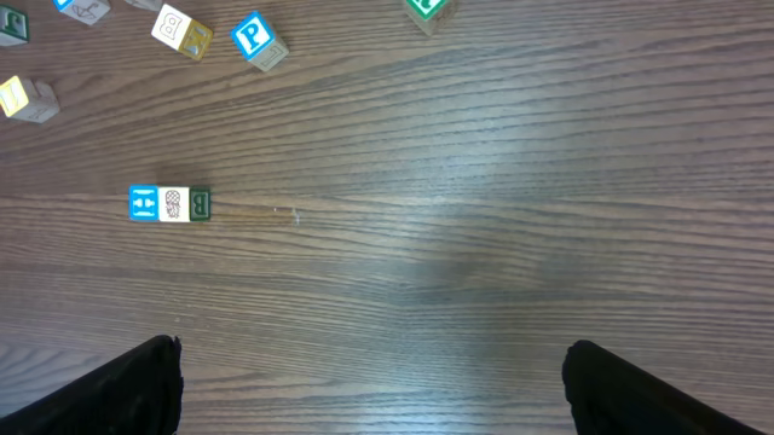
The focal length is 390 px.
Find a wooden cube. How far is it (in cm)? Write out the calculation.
Position in the image: (264, 50)
Opposite edges: (244, 55), (274, 30)
Span in pixels = sqrt((274 - 244)^2 + (55 - 30)^2) = 39 px
Physical span: about 3.2 cm
Depth = focal length * physical span / span in pixels = 390 * 3.2 / 39 = 32.0 cm
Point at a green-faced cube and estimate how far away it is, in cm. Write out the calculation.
Position in the image: (200, 192)
Opposite edges: (200, 187), (200, 220)
Span in pixels = 220 - 187 = 33 px
Physical span: about 2.9 cm
Depth = focal length * physical span / span in pixels = 390 * 2.9 / 33 = 34.3 cm
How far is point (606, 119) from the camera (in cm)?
29.5
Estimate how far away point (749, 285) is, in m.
0.281
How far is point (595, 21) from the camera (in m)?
0.293
